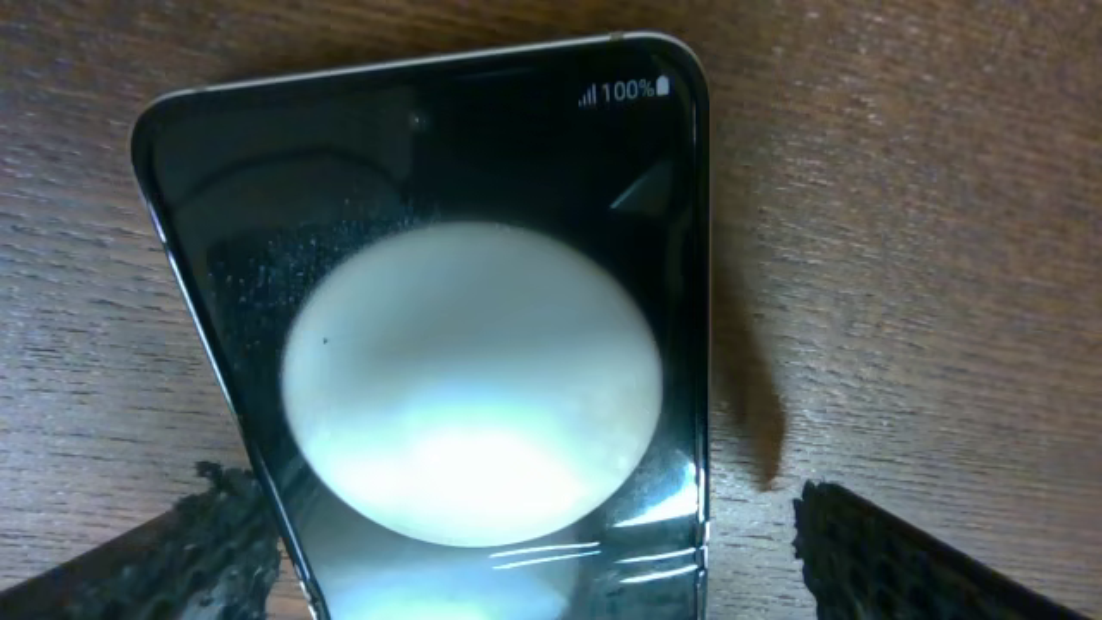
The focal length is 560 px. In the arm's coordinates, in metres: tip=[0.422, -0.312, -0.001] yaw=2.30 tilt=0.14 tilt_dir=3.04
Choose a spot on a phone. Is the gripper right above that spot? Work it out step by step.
Phone: at (431, 214)
Spot straight below the gripper: (546, 508)
Gap right in the image ~ -0.016 m
Gap up in the image ~ 0.052 m
Image right, in the arm's axes = (cos(yaw), sin(yaw)) = (cos(2.30), sin(2.30)) = (-0.666, 0.746)
Image up, in the arm's axes = (-sin(yaw), cos(yaw)) = (-0.746, -0.666)
Move = gap right * image right + gap up * image up = -0.016 * (-0.666, 0.746) + 0.052 * (-0.746, -0.666) = (-0.028, -0.047) m
Goal = tip + move = (0.422, -0.312) + (-0.028, -0.047) = (0.394, -0.359) m
Length of the move = sqrt((-0.028)**2 + (-0.047)**2) = 0.055 m
Lined up (within 0.02 m)? 0.055 >= 0.02, so no
